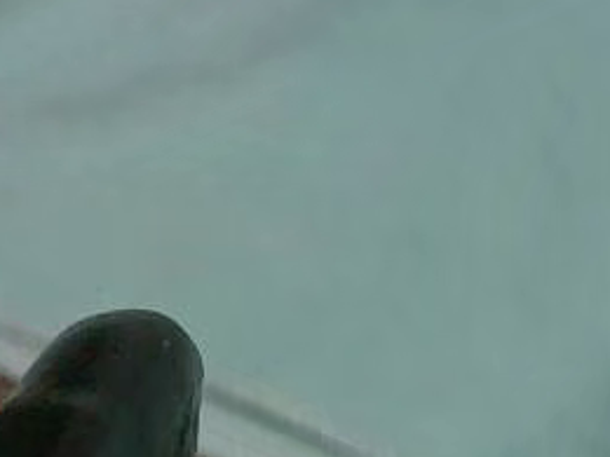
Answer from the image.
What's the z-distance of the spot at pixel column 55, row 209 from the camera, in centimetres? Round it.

28 cm

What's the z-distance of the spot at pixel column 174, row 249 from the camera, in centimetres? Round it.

28 cm

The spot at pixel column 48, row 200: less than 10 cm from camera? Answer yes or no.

no

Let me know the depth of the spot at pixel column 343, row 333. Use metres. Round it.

0.28 m

